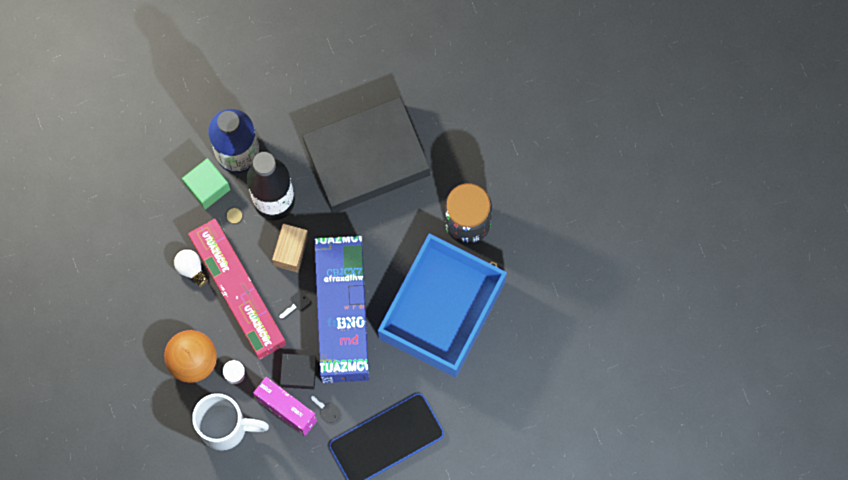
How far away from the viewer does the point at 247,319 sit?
3.928m

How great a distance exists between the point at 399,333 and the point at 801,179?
625mm

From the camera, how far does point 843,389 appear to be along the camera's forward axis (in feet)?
12.926

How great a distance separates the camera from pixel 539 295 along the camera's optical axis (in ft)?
13.030

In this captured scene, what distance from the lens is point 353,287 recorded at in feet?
12.817

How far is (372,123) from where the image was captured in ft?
13.051

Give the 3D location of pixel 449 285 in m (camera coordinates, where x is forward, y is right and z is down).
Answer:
(3.973, 0.037, 0.065)

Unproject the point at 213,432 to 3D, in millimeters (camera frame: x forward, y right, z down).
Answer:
(3930, -299, 274)

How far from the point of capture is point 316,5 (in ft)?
13.336

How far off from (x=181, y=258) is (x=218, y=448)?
0.277 m

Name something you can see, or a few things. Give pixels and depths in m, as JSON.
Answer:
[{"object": "phone", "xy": [387, 439], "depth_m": 3.921}, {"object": "box", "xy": [366, 155], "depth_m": 3.968}]

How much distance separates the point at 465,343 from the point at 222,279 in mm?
359

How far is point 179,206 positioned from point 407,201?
1.084 ft

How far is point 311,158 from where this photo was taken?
3977 mm

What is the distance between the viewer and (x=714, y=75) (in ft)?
13.248
